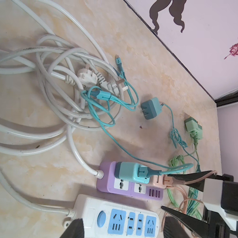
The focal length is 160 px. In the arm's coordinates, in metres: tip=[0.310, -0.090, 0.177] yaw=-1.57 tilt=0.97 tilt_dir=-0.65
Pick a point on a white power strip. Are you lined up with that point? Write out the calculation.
White power strip: pixel (87, 206)
Going straight down, the gripper lands at: (38, 201)
Offset right in the image ≈ 0.058 m
Offset up in the image ≈ -0.007 m
Image right, in the arm's axes = (cos(yaw), sin(yaw)) = (cos(-1.57), sin(-1.57)) = (0.001, -1.000)
Image up, in the arm's axes = (-sin(yaw), cos(yaw)) = (1.000, 0.001)
Move = offset right × image right + offset up × image up = 0.058 × (0.001, -1.000) + (-0.007) × (1.000, 0.001) = (-0.007, -0.058) m
Target = tip + move = (0.310, -0.090) + (-0.007, -0.058) = (0.303, -0.148) m
Length of the move = √((-0.007)² + (-0.058)²) = 0.058 m
Lined up (within 0.02 m)? 0.058 ≥ 0.02, so no
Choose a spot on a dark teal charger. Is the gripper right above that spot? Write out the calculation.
Dark teal charger: pixel (149, 109)
Going straight down, the gripper lands at: (38, 201)
Offset right in the image ≈ 0.218 m
Offset up in the image ≈ 0.179 m
Image right, in the arm's axes = (cos(yaw), sin(yaw)) = (cos(-1.57), sin(-1.57)) = (0.001, -1.000)
Image up, in the arm's axes = (-sin(yaw), cos(yaw)) = (1.000, 0.001)
Move = offset right × image right + offset up × image up = 0.218 × (0.001, -1.000) + 0.179 × (1.000, 0.001) = (0.179, -0.218) m
Target = tip + move = (0.310, -0.090) + (0.179, -0.218) = (0.489, -0.308) m
Length of the move = √(0.179² + (-0.218)²) = 0.282 m
Lined up (within 0.02 m)? 0.282 ≥ 0.02, so no
